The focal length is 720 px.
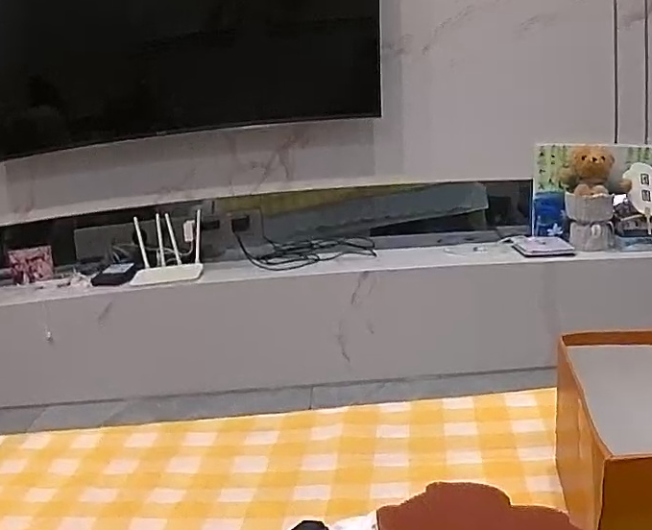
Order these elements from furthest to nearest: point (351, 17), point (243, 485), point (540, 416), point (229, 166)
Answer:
point (229, 166) > point (351, 17) > point (540, 416) > point (243, 485)

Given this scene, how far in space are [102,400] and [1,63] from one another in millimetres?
1029

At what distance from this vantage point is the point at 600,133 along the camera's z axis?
6.604 ft

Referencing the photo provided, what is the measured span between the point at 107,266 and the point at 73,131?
0.409 metres

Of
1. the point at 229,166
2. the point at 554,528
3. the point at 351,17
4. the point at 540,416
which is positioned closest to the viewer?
the point at 554,528

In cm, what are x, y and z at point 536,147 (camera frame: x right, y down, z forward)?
(60.4, -35.5, 203.2)

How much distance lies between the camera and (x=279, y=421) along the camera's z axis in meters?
0.709

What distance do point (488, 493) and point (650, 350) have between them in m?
0.230

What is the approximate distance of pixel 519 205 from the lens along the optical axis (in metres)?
2.077

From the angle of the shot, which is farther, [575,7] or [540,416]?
[575,7]

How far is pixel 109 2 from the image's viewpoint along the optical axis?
74.33 inches

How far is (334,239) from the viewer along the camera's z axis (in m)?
2.119

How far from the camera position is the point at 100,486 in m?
0.607

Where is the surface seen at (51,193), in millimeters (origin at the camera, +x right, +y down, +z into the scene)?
(-861, -237, 2112)

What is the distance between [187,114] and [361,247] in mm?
634

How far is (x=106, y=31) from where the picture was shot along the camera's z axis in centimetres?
190.6

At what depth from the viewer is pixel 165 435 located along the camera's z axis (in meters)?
0.702

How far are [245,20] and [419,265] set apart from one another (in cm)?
82.7

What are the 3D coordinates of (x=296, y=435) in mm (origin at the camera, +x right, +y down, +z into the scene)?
(-31, 161, 677)

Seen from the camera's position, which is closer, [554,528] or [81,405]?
[554,528]

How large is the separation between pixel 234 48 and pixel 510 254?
0.952 meters

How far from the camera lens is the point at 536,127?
6.624ft
